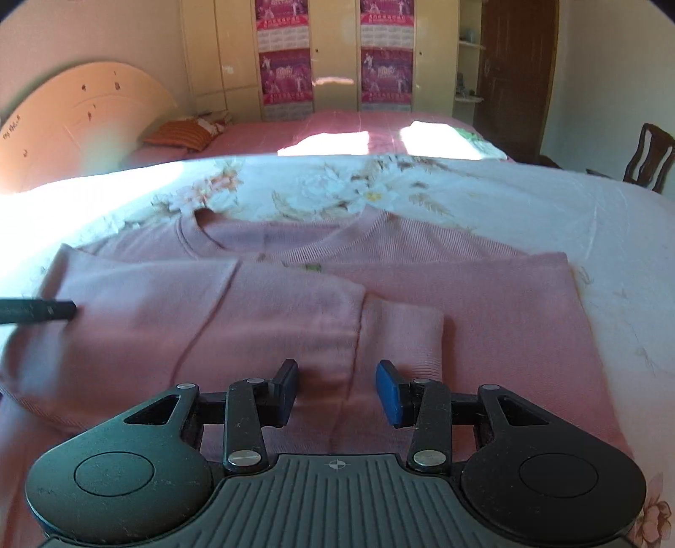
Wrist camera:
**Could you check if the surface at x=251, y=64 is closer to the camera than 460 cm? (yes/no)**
Yes

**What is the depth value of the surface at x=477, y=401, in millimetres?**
That's 83 mm.

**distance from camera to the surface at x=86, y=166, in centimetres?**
106.3 cm or so.

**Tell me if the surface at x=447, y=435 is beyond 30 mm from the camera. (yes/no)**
Yes

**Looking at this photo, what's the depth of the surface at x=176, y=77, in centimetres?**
Somewhere near 169.3 cm.

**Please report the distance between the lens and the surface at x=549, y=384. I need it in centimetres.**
It's roughly 15.0 cm from the lens.

